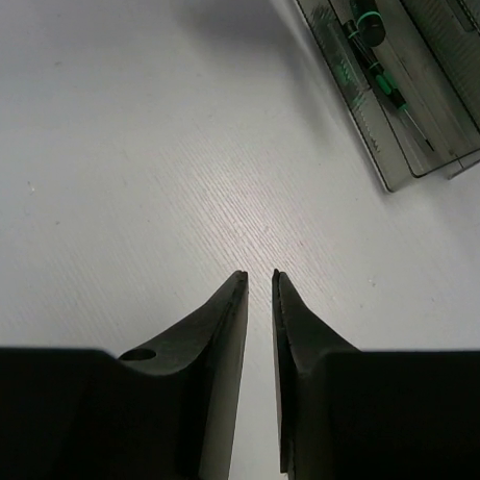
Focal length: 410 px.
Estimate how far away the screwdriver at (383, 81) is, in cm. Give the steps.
Physical size ≈ 14.3 cm
Endpoints: (343, 24), (432, 150)
Apparent size = √((432 - 343)² + (150 - 24)²) = 154 px
Depth = focal length × physical size / apparent size = 410 × 14.3 / 154 = 38.1 cm
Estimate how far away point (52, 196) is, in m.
0.34
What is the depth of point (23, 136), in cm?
34.0
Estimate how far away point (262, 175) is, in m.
0.37
